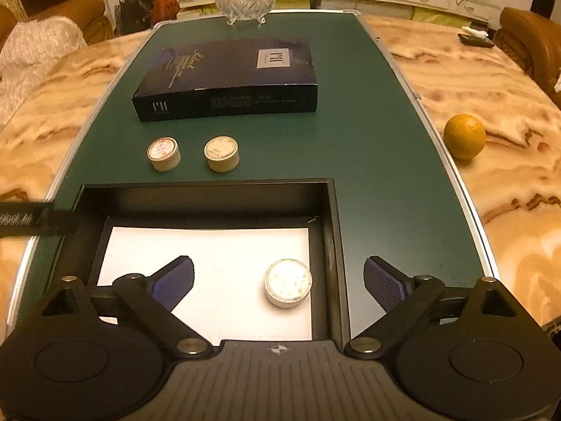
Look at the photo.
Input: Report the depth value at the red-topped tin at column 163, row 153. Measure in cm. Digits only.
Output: 34.4
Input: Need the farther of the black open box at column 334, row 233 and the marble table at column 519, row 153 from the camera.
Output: marble table
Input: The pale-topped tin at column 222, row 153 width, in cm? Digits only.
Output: 3.9
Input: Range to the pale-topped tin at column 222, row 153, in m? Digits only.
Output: 0.339
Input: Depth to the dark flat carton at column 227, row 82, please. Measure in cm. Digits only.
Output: 38.9
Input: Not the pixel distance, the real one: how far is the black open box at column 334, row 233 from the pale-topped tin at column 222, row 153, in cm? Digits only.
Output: 17.2
